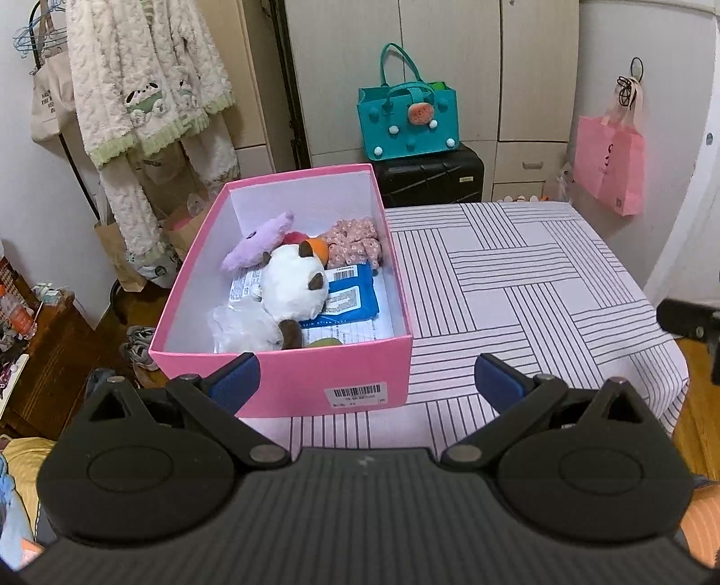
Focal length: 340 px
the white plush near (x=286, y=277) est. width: 2.8 inches.
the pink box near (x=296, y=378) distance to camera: 9.5 inches.
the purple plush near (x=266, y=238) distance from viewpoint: 15.4 inches.
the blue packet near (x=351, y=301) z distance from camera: 14.6 inches.
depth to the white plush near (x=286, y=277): 12.9 inches.
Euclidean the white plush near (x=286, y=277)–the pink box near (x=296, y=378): 4.6 inches.
